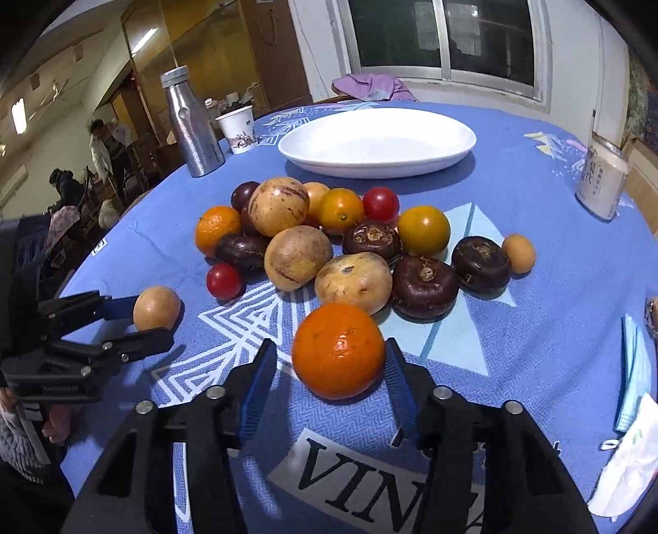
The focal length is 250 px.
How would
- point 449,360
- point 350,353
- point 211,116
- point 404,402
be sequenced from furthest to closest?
point 211,116, point 449,360, point 350,353, point 404,402

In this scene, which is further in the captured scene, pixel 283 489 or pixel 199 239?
pixel 199 239

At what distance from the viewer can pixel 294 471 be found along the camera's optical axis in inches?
3.84

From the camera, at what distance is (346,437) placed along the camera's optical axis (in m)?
0.108

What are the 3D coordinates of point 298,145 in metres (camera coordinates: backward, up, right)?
(-0.325, 0.193, -0.046)

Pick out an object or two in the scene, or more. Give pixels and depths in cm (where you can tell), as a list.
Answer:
- empty white oval plate [376, 140]: 32.4 cm
- small jar [603, 181]
- orange mandarin [338, 351]: 10.3 cm

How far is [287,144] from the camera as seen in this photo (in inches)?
12.09

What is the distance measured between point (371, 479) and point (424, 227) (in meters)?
0.149

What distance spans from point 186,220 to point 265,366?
0.270 metres

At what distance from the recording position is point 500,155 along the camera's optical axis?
0.271m

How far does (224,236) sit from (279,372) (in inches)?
4.28

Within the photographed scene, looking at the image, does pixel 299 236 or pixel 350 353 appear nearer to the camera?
pixel 350 353

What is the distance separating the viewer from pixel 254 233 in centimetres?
19.6

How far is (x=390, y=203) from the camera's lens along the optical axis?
19.0cm

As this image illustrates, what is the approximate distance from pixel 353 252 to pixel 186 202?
0.972ft

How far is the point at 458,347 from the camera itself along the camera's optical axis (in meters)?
0.128

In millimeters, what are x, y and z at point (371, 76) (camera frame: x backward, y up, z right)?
(-882, 944, 192)

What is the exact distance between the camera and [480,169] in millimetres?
249
